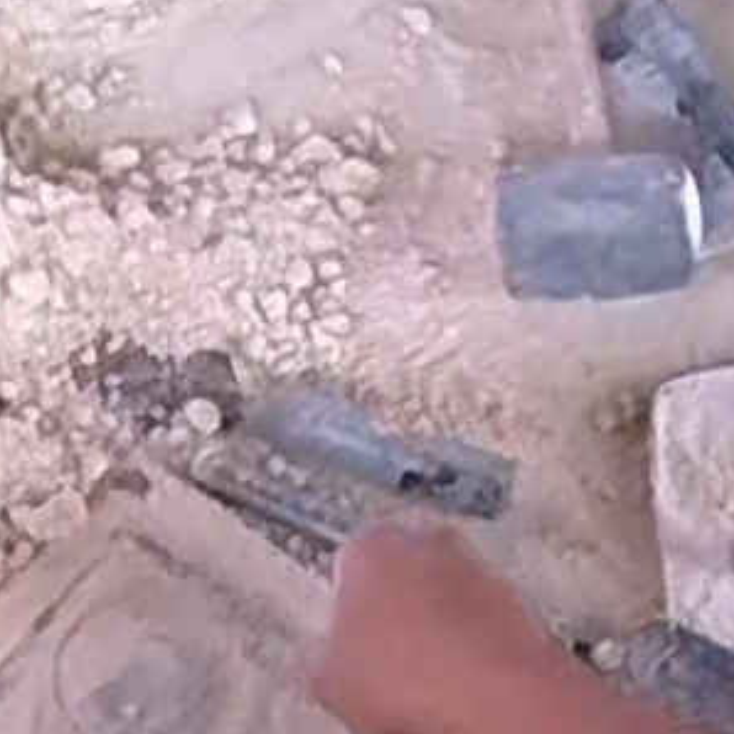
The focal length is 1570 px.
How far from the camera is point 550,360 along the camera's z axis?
769mm

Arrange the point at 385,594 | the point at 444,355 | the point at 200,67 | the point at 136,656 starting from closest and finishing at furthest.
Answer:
1. the point at 385,594
2. the point at 136,656
3. the point at 444,355
4. the point at 200,67

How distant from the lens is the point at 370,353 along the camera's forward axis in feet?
2.548

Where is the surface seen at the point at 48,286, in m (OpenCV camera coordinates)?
(-0.154, -0.038, 0.780)

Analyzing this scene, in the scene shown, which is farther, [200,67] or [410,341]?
[200,67]

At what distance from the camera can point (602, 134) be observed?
0.792 meters

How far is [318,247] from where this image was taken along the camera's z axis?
805mm

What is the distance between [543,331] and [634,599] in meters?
0.149

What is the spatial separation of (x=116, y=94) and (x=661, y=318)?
1.076 feet

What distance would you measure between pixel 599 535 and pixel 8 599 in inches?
10.56

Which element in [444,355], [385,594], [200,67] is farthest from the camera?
[200,67]

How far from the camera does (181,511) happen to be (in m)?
0.726

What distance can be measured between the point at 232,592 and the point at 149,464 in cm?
7.5

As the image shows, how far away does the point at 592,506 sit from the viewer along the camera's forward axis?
72.7 centimetres

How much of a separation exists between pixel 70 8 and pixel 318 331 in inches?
9.71

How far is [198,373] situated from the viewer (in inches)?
30.39

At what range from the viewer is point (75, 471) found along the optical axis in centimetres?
73.5

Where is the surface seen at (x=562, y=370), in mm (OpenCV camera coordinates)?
(96, 2, 767)

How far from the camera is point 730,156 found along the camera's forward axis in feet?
2.546

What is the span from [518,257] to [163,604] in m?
0.229

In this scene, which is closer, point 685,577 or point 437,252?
point 685,577

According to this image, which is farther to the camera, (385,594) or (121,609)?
(121,609)

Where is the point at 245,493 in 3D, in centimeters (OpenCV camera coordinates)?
(-5.6, 5.9, 72.6)
